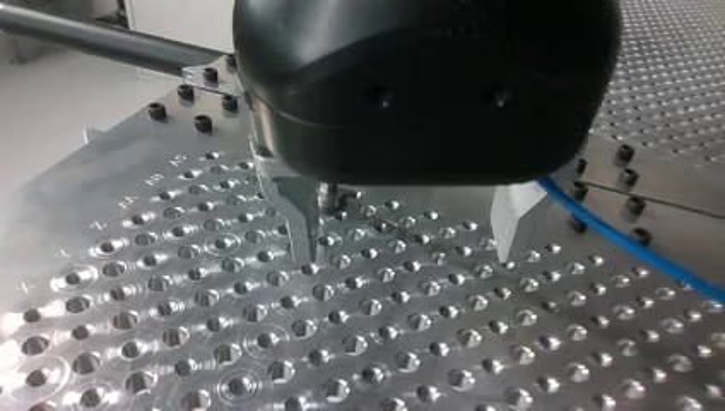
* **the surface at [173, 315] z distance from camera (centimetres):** 19.8
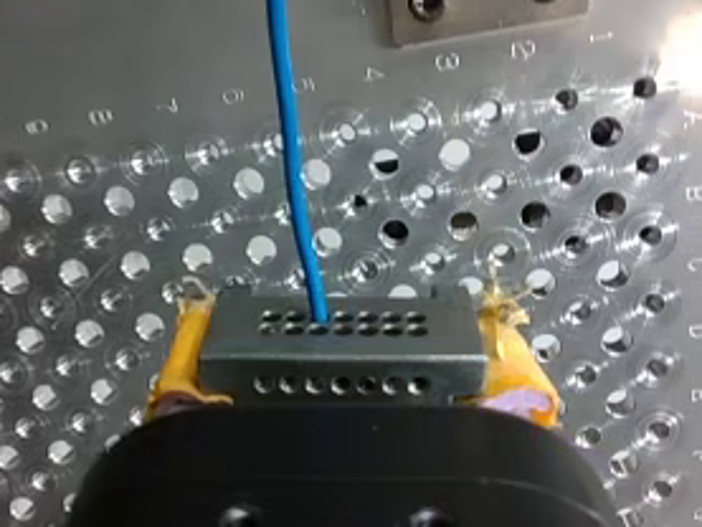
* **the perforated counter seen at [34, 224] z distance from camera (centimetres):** 23.3
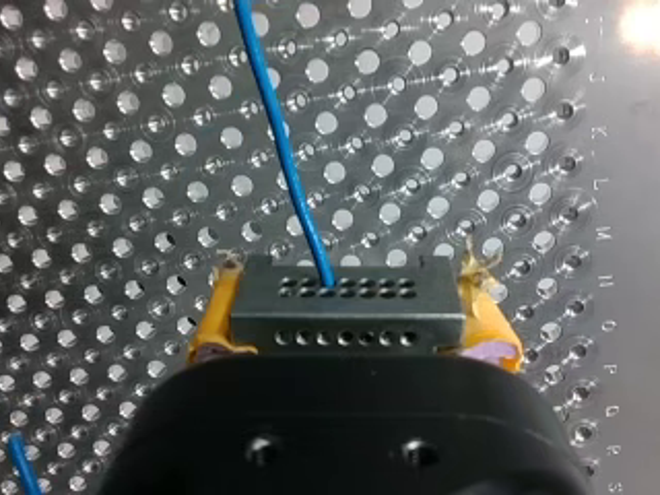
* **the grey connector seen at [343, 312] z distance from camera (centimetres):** 11.7
